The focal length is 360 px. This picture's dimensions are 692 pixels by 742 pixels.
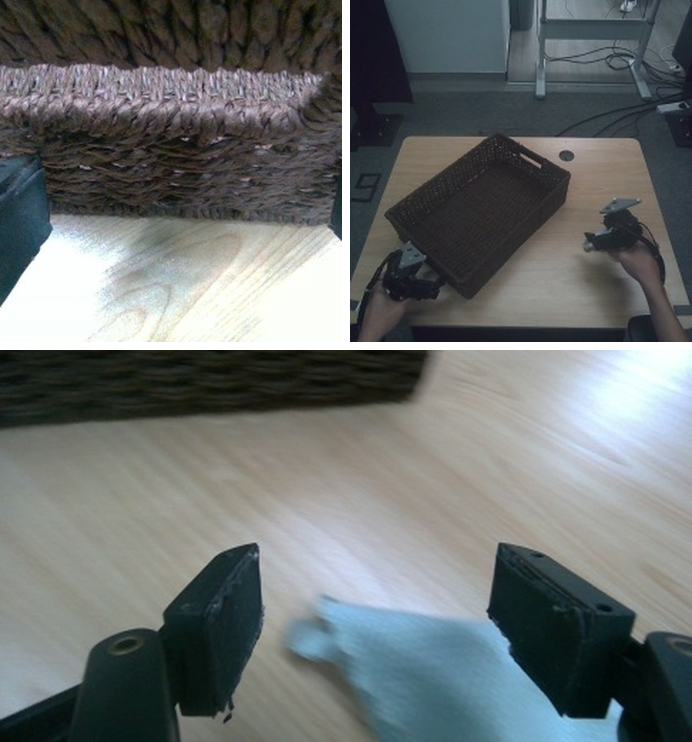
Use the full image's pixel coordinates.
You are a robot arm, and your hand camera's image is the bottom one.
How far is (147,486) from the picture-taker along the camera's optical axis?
182 mm

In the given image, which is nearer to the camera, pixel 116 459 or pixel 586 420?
pixel 116 459

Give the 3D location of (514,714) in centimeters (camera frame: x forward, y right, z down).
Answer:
(14.8, 7.1, 7.1)

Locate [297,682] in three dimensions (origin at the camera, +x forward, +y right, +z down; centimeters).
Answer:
(15.1, -2.0, 5.8)

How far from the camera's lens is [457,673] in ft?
0.507

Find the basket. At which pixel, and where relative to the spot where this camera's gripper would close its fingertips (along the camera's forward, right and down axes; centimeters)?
(204, 383), offset (6.8, -8.1, -8.9)

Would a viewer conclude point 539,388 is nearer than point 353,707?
No

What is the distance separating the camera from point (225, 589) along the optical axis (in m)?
0.076

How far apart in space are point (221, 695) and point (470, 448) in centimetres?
18.4

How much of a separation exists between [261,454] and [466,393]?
130mm

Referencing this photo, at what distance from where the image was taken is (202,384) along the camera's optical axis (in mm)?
181

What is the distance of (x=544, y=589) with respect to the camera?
77 mm

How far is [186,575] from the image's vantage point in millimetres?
166

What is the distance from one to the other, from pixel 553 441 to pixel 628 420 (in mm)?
55

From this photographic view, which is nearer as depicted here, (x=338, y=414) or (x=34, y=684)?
(x=34, y=684)

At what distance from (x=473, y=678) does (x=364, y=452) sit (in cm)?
12.7

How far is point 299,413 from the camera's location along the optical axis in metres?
0.205

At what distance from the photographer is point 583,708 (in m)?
0.071
